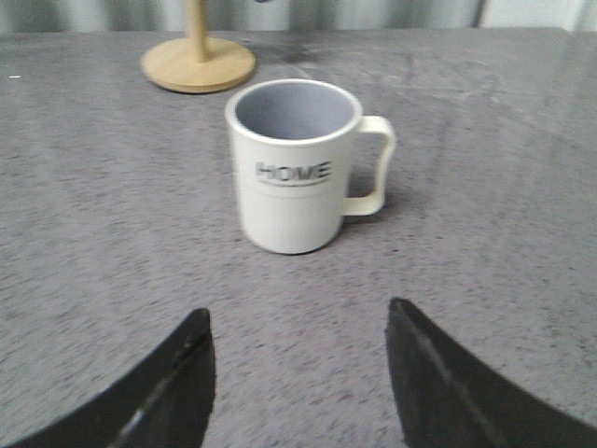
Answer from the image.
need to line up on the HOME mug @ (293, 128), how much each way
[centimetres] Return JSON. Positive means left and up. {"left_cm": 0.4, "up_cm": 1.4}
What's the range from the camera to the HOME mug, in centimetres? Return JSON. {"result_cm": 32.4}
